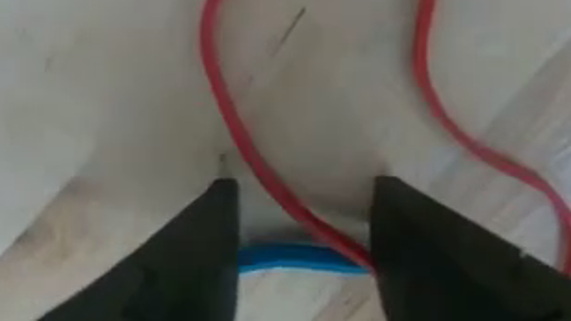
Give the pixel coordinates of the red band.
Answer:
(290, 206)

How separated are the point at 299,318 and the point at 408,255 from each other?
38mm

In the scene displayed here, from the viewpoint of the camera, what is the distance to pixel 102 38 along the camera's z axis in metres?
0.090

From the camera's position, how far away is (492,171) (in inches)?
4.23

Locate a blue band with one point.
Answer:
(280, 260)

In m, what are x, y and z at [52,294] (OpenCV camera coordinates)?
(-0.043, 0.025, 0.112)

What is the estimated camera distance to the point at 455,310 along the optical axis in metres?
0.075

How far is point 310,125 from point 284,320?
41mm

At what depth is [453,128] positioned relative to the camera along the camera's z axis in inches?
3.99

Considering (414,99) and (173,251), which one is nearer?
(173,251)

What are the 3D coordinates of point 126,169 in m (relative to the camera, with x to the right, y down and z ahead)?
(-0.027, 0.002, 0.101)

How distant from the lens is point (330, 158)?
0.339ft

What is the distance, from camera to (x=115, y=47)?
0.091m

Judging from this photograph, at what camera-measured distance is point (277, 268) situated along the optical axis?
0.364 feet

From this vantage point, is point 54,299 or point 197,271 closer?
point 197,271

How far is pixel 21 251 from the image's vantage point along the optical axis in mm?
107

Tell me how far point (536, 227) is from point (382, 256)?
3.3cm

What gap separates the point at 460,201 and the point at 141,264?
0.201 ft

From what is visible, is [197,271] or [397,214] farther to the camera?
[397,214]
